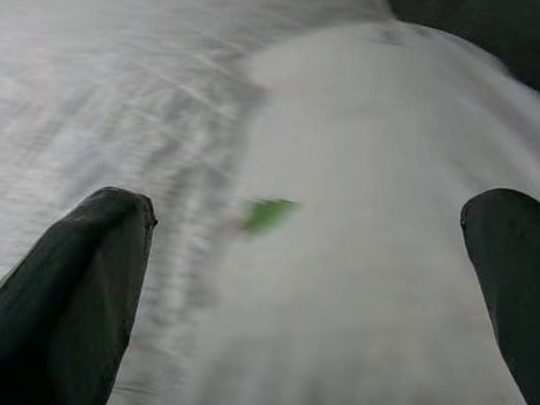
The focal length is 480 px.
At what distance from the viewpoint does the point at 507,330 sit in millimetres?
89

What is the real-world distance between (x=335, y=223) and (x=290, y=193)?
57mm

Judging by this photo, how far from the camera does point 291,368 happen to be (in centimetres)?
28.9

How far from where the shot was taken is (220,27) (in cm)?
96.2

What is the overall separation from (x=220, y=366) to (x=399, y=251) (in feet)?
0.440

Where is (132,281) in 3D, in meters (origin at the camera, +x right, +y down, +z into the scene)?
(-0.026, 0.015, 0.092)

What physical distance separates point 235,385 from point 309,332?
5.6cm

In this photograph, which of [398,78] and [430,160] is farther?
[398,78]

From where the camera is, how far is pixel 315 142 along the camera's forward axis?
408 mm

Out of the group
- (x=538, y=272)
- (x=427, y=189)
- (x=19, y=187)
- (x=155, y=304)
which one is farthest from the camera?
(x=19, y=187)

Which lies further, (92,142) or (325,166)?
(92,142)

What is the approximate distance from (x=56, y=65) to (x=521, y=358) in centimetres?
87.2

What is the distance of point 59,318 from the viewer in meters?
0.063

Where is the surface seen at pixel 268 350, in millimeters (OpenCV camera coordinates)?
(-1, 90, 296)

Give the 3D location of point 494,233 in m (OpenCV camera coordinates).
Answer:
(0.044, 0.006, 0.093)

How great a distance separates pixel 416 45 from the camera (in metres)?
0.508

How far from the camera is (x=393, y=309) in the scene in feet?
0.938

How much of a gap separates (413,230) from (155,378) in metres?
0.236

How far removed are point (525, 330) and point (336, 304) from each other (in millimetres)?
217

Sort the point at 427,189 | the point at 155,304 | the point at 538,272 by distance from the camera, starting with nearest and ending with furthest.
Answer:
the point at 538,272, the point at 427,189, the point at 155,304

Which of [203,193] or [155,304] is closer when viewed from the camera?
[155,304]

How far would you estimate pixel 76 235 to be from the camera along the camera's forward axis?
74 millimetres

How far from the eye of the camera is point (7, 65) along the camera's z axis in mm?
802
